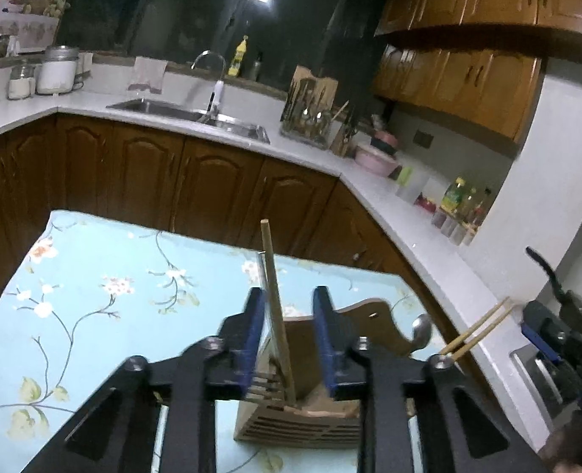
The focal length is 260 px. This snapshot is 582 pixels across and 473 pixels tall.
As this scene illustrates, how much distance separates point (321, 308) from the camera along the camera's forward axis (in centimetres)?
10.7

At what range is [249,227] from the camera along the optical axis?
1.273m

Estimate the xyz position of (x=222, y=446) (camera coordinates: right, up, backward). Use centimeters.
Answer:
(-6.8, -21.5, -19.7)

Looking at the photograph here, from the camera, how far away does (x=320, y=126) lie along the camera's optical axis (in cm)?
141.0

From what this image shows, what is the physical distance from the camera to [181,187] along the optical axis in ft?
3.598

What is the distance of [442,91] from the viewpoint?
3.019 feet

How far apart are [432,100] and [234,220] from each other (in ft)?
3.707

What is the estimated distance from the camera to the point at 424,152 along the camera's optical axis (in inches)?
54.27

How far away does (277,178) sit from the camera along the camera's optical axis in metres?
1.152

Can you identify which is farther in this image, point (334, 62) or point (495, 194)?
point (334, 62)

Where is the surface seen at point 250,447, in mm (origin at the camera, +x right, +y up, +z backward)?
(-40, -221, -206)

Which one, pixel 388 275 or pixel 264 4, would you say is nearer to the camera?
pixel 388 275

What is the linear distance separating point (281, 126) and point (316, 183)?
56.8cm

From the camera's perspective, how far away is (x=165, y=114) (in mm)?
1126

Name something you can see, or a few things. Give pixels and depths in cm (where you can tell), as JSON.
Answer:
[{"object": "blue floral tablecloth", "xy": [86, 310], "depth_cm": 25.1}, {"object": "knife block", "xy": [310, 102], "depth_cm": 131.9}, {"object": "sink", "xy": [197, 113]}, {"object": "wooden chopstick", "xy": [275, 301]}, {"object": "wooden utensil caddy", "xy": [298, 424], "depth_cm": 17.2}]

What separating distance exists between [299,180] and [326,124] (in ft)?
1.584

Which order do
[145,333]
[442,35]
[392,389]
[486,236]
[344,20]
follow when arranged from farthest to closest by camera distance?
[344,20] → [442,35] → [486,236] → [145,333] → [392,389]

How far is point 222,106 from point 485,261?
154.2cm
